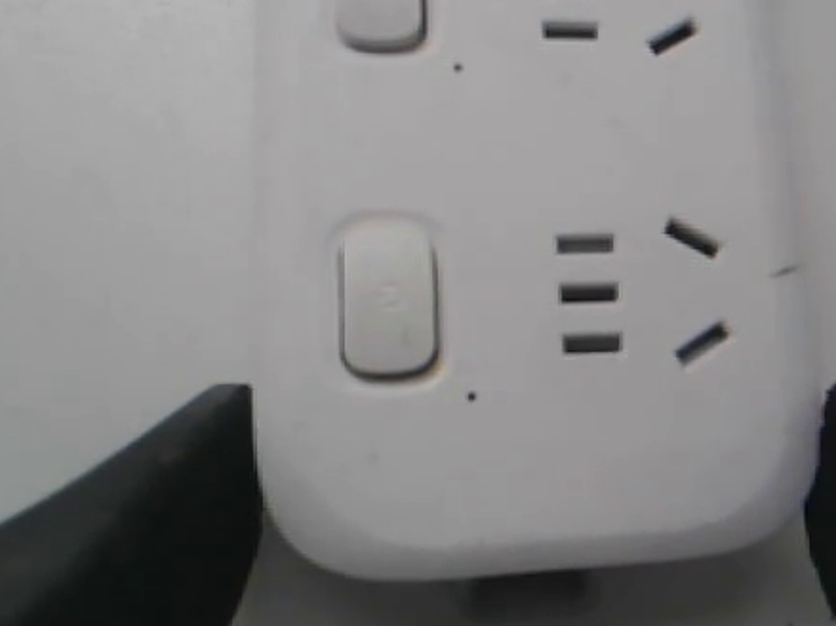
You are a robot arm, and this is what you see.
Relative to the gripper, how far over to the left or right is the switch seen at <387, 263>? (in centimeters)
1.9 cm to the left.
